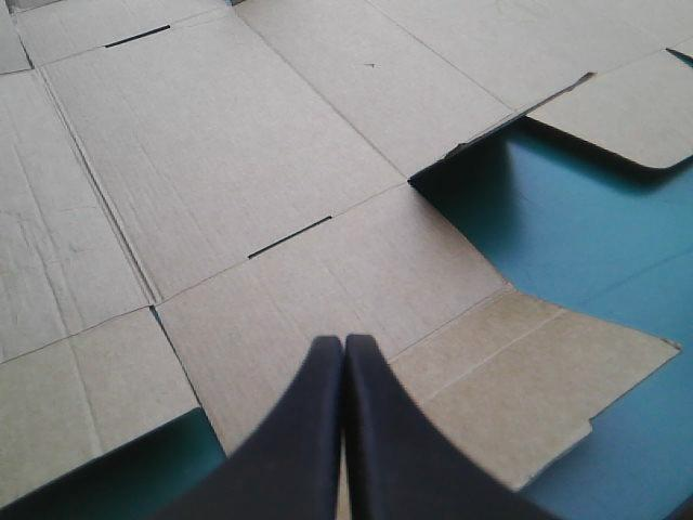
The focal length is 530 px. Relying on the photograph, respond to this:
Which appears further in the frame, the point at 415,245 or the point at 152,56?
the point at 152,56

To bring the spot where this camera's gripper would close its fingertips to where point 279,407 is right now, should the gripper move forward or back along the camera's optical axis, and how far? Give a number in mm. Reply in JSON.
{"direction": "back", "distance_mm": 34}

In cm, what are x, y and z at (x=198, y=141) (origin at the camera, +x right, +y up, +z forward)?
(-10.0, 6.4, 37.4)

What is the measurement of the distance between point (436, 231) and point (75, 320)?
0.678 ft

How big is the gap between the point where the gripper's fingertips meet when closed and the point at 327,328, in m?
0.163

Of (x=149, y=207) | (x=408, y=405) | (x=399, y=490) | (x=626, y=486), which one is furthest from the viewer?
(x=149, y=207)

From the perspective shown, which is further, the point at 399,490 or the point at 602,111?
the point at 602,111

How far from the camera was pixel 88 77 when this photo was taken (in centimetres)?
42.0

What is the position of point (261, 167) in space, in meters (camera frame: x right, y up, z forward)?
(-0.054, 0.044, 0.357)

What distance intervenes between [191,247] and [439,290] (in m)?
0.146

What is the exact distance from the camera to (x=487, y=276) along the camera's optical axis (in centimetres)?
30.0

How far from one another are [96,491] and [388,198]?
0.710ft

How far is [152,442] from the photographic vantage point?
0.248 meters

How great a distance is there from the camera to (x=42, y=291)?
0.975 feet

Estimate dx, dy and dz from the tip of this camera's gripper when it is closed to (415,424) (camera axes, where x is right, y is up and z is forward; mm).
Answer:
(9, 3, -39)

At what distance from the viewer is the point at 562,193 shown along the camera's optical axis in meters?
0.339

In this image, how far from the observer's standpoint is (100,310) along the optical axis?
0.953 ft

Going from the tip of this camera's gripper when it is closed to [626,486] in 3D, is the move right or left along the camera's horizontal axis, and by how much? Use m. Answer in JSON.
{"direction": "right", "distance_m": 0.121}

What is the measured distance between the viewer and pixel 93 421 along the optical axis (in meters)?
0.251

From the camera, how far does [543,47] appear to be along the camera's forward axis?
436 millimetres

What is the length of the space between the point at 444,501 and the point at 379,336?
0.717ft

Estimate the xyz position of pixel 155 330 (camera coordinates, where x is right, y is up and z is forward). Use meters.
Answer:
(-0.098, -0.051, 0.282)

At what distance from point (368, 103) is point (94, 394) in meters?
0.261

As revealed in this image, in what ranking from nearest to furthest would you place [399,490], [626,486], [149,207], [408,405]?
[399,490]
[408,405]
[626,486]
[149,207]

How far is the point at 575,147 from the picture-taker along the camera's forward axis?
0.363 metres

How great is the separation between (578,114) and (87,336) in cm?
34.3

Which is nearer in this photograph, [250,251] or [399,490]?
[399,490]
